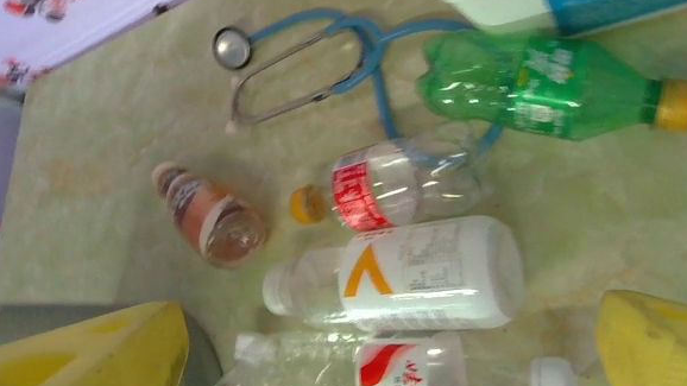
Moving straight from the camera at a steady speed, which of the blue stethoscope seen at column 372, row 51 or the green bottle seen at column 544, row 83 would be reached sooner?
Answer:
the green bottle
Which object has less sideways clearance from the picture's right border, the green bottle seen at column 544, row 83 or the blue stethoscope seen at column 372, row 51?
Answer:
the green bottle
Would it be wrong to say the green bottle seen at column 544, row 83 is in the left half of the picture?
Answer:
yes
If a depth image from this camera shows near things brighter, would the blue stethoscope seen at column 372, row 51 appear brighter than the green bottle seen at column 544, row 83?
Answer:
no
